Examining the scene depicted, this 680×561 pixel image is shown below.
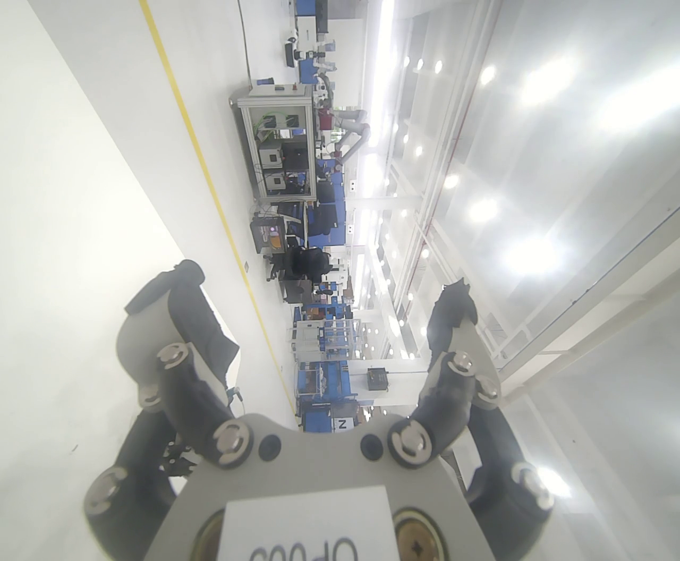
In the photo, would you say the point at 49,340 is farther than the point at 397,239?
No

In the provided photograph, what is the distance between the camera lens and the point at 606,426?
313.7cm

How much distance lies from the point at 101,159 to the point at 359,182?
6.239 metres

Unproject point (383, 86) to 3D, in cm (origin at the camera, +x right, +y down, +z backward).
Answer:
(123.6, -421.4, -521.0)

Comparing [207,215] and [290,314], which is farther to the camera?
[290,314]

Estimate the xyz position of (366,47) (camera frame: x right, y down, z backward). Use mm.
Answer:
(792, -4610, -4718)

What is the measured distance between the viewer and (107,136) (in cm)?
37.6

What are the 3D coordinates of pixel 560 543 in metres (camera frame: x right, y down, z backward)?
(3.200, 3.622, -3.238)

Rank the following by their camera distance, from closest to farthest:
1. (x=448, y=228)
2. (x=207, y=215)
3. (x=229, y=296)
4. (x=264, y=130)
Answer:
(x=207, y=215)
(x=229, y=296)
(x=264, y=130)
(x=448, y=228)

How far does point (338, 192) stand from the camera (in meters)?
3.663

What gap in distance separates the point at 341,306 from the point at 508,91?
492.3 cm

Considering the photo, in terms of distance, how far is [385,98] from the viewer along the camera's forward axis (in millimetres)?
5363

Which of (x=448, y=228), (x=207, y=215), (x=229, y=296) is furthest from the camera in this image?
(x=448, y=228)

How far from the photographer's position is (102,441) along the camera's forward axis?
0.353 m

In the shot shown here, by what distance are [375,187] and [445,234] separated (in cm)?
214.5

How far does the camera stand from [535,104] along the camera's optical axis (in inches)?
123.25

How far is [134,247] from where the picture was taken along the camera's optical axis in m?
0.425

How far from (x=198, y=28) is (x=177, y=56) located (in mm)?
518

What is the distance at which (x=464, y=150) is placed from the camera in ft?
14.674

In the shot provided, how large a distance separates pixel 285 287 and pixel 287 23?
424.7 centimetres

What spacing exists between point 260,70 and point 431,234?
4.508 metres

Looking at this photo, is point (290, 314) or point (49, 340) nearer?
point (49, 340)

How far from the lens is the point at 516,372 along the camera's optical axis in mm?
4089
